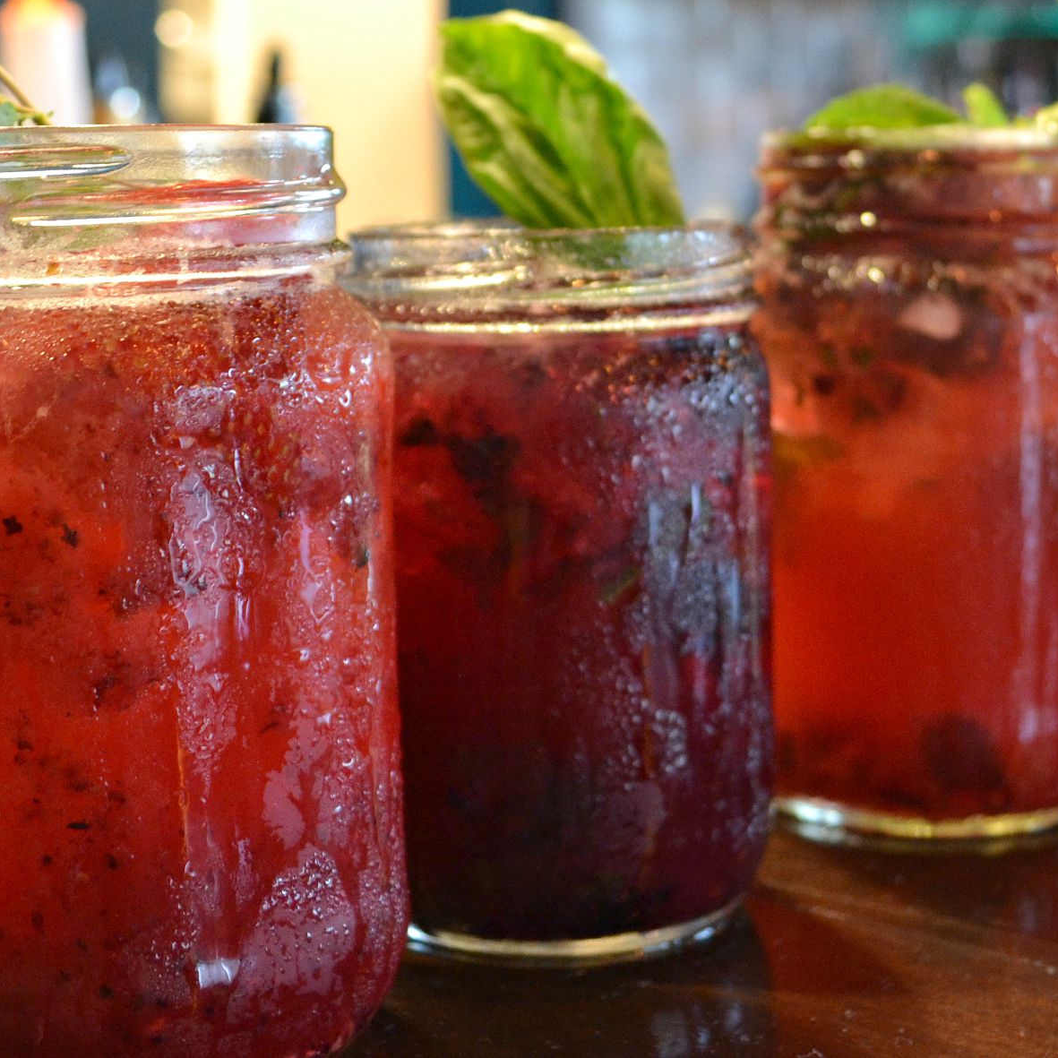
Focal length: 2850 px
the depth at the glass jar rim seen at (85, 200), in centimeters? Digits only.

42.7

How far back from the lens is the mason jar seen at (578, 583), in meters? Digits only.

0.477

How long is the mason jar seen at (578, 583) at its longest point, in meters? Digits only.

0.123

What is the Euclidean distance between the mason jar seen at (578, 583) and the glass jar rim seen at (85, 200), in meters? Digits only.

0.107

